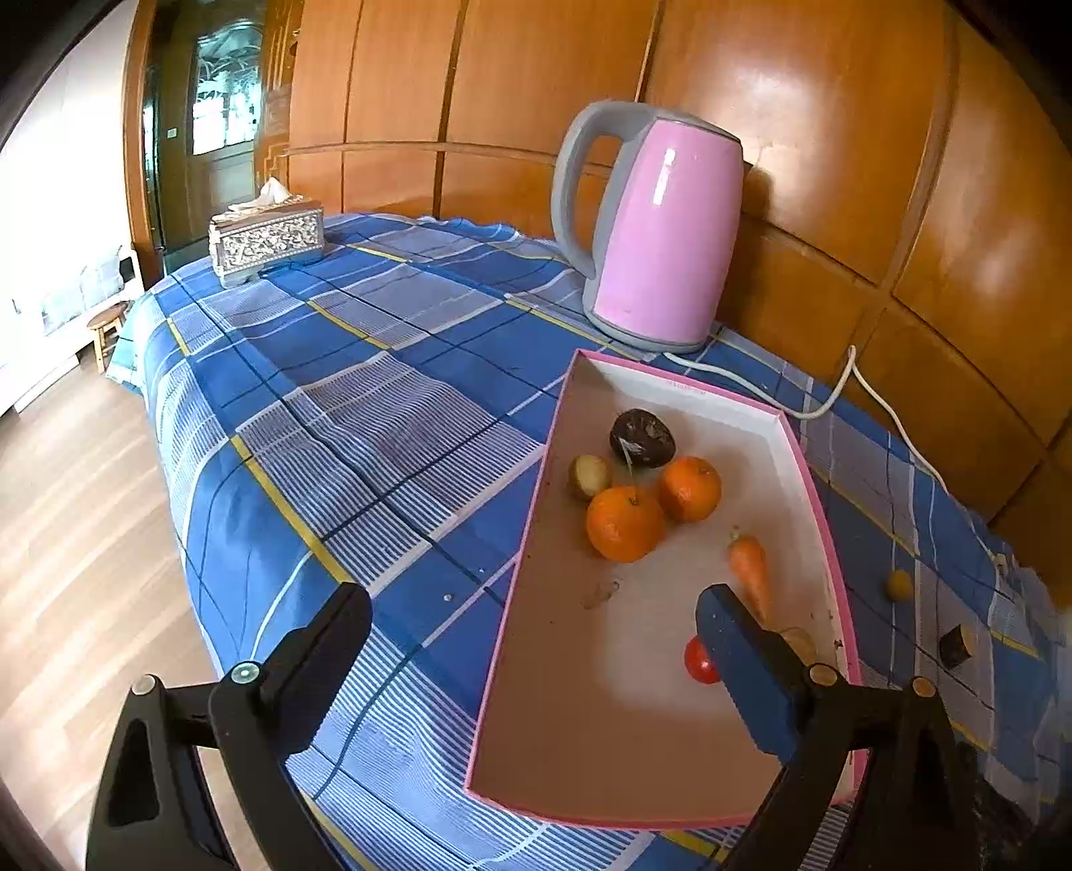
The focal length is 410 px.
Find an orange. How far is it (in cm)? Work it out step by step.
Location: (623, 521)
Edge pixels: (609, 487), (640, 558)
Apparent size = √((640 − 609)² + (558 − 487)²) = 77 px
Physical size ≈ 3.9 cm
Depth = focal length × physical size / apparent size = 410 × 3.9 / 77 = 20.8 cm
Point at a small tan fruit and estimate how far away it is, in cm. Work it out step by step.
Location: (589, 473)
Edge pixels: (571, 486), (606, 462)
Apparent size = √((606 − 571)² + (486 − 462)²) = 42 px
Physical size ≈ 2.3 cm
Depth = focal length × physical size / apparent size = 410 × 2.3 / 42 = 22.5 cm
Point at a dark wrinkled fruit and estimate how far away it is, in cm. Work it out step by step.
Location: (649, 443)
Edge pixels: (611, 428), (675, 449)
Apparent size = √((675 − 611)² + (449 − 428)²) = 67 px
Physical size ≈ 4.4 cm
Depth = focal length × physical size / apparent size = 410 × 4.4 / 67 = 26.9 cm
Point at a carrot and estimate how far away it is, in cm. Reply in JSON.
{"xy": [746, 555], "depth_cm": 20.5}
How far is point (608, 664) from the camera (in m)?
0.170
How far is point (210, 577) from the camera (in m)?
0.202
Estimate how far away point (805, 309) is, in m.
0.414
